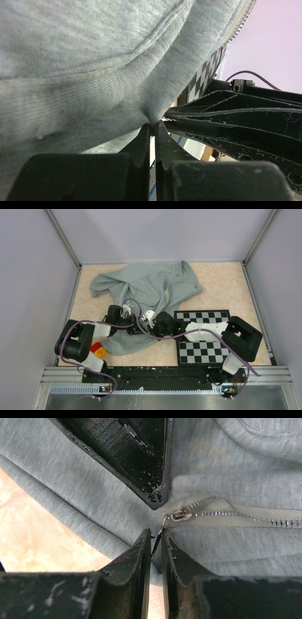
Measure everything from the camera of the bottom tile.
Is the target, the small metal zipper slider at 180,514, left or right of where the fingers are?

right

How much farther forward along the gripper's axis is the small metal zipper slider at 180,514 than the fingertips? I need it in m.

approximately 0.007 meters

